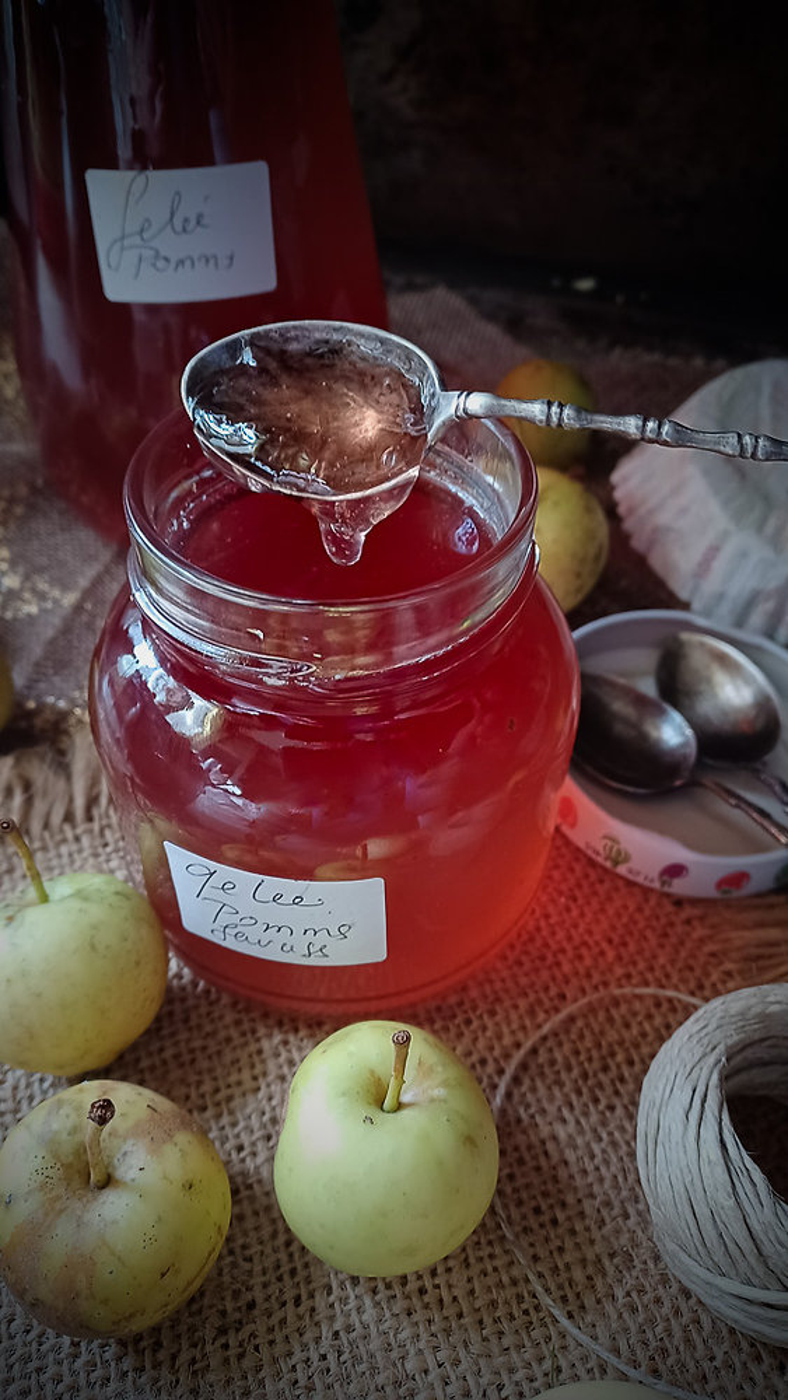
narrower than 0.09 meters, the green apple located at (385, 1150)?
Answer:
Yes.
What's the grasp width for the glass jar located at (335, 724)? A rough figure will do.
Answer:
0.10 meters wide.
Which has the lower depth value, the glass jar located at (335, 724) or the small yellow apple located at (568, 536)?
Answer:
The glass jar is the nearer one.
What does the jar glass neck located at (338, 618) measure across? A rough figure will do.
Answer:
The jar glass neck located at (338, 618): about 0.07 meters.
How long is the jar rim located at (297, 605) in actual size? A rough figure will do.
Answer:
I'd guess 0.07 meters.
The length of the bottle label located at (279, 912) is what? A rough figure will do.
Answer:
Approximately 0.04 meters.
